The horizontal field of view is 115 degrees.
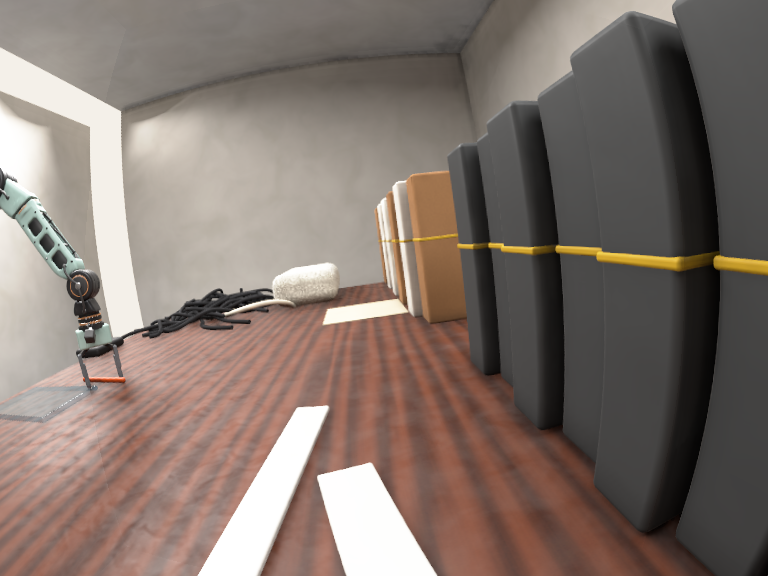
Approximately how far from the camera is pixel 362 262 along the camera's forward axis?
3.31 m

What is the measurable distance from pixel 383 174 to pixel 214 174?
4.988 ft

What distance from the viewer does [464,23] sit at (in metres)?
2.56

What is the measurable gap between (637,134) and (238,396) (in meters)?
0.66

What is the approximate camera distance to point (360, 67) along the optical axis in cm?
308.4

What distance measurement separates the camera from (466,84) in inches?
125.36

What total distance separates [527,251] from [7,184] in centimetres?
107.5

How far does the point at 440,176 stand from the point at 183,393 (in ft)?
2.49

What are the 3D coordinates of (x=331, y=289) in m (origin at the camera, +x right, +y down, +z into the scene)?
(-0.211, 0.006, 1.523)

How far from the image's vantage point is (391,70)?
10.209 ft

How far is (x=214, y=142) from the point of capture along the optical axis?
3.05m

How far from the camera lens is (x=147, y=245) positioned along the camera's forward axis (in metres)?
3.11

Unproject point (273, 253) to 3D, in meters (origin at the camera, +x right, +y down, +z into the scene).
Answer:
(-0.963, -0.301, 3.230)

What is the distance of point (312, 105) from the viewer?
309.5cm

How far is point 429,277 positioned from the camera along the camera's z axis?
940mm

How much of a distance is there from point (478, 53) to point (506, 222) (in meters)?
3.09

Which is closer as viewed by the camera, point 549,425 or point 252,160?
point 549,425

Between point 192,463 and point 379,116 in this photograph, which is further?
point 379,116

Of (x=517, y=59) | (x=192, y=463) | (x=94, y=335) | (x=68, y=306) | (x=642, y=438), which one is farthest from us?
(x=68, y=306)

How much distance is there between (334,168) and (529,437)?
3.11 metres

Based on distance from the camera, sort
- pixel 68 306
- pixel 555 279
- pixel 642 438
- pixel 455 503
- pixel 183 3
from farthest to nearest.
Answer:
pixel 68 306 > pixel 183 3 > pixel 555 279 > pixel 455 503 > pixel 642 438

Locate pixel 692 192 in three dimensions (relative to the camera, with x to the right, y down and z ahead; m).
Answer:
(0.176, -0.055, 0.164)
